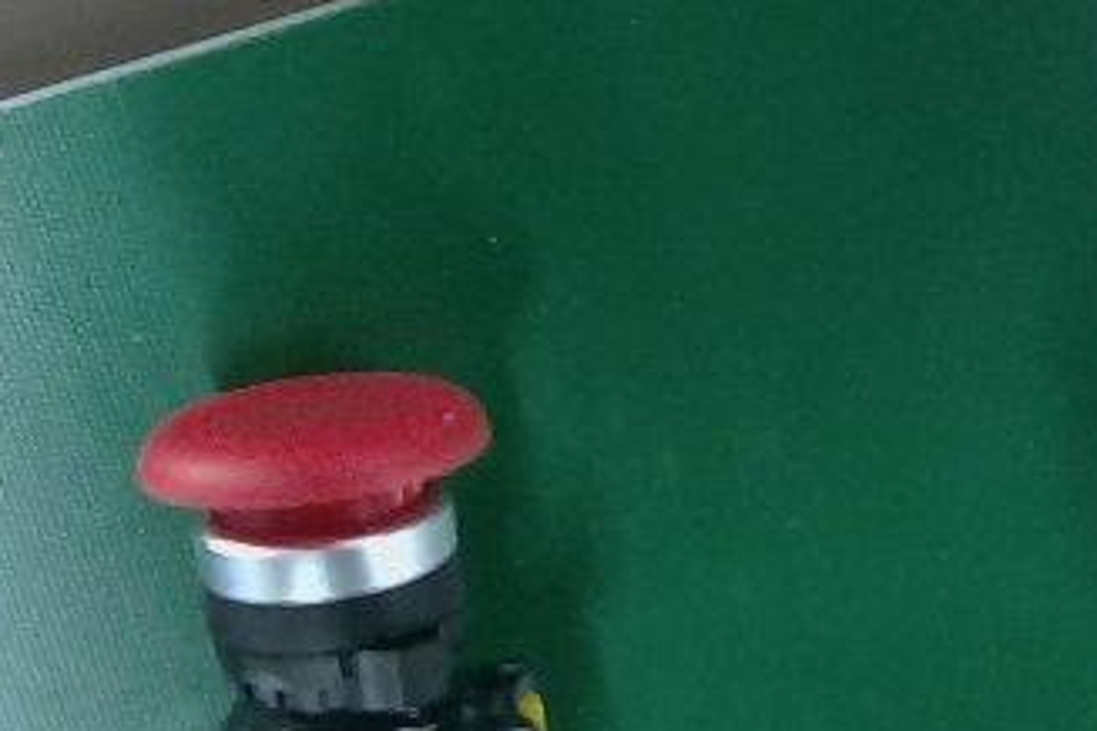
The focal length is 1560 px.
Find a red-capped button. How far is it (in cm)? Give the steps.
Location: (296, 461)
Opposite edges: (144, 486), (488, 429)
Size in the image = √((488 − 144)² + (486 − 429)²) = 349 px
Actual size ≈ 3.8 cm
Depth = focal length × actual size ÷ size in the image = 1560 × 3.8 ÷ 349 = 17.0 cm
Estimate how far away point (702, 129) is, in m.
0.18
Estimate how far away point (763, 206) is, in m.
0.18
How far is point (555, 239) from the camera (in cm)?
18.5
